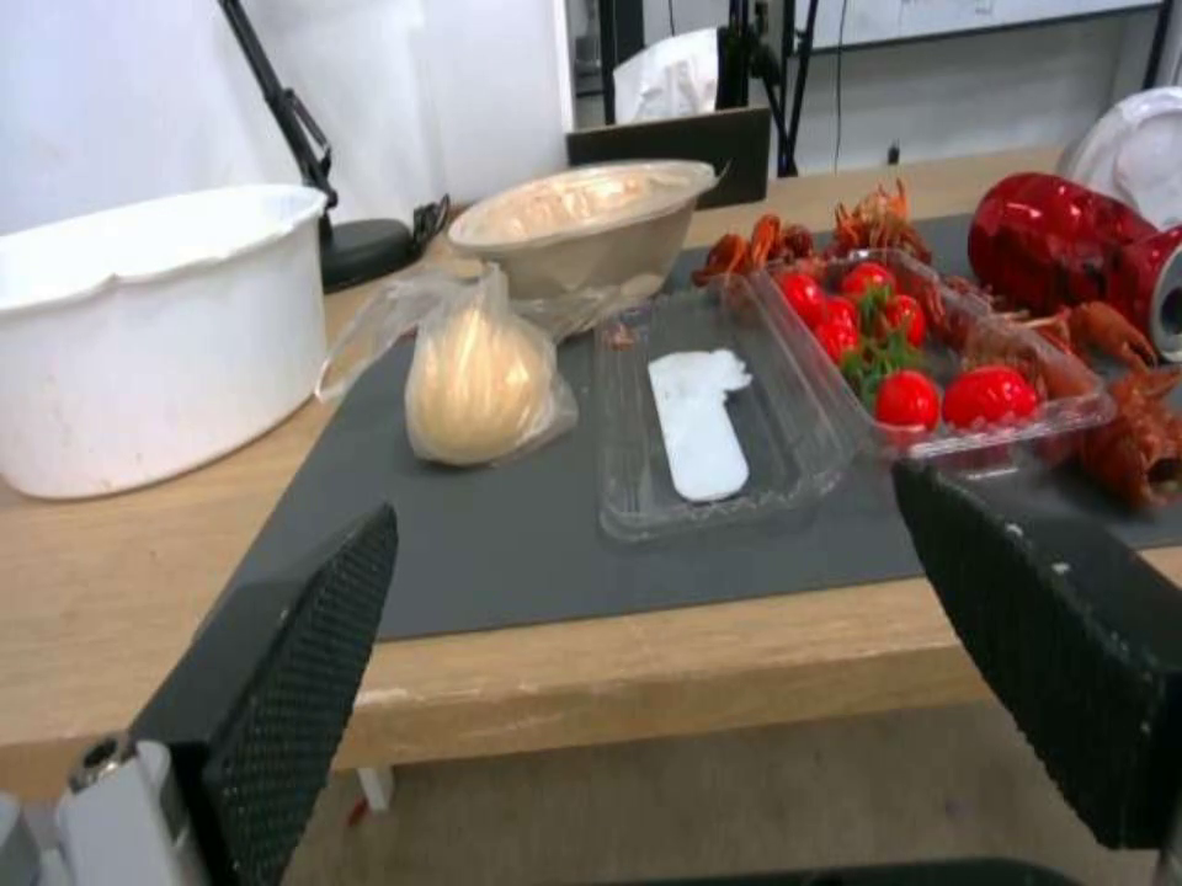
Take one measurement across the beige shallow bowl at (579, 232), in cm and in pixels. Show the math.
Actual span ≈ 16.5 cm
Opposite edges: (450, 237), (687, 228)
Apparent span = √((687 − 450)² + (237 − 228)²) = 237 px
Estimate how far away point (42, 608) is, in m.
0.271
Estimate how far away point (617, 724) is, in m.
0.209
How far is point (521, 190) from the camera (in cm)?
47.9
